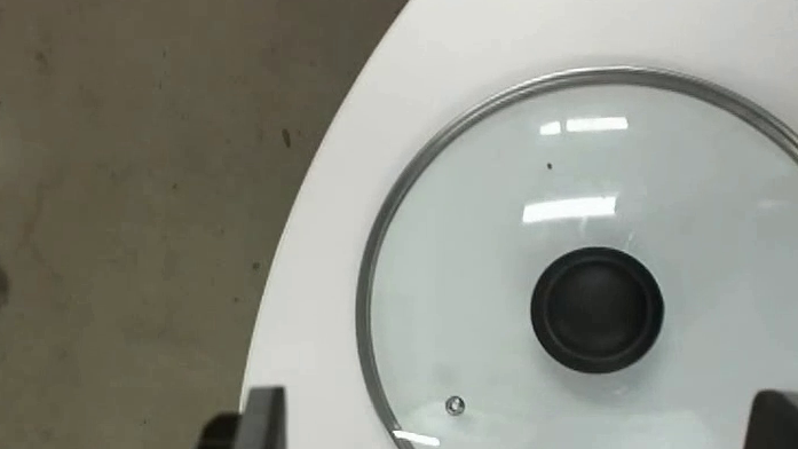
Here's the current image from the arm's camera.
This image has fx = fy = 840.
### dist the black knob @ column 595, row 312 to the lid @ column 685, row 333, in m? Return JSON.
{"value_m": 0.066}

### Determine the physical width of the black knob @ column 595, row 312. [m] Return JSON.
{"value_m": 0.059}

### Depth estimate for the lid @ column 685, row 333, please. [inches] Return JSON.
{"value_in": 16.5}

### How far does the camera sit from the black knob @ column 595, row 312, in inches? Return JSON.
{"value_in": 15.1}

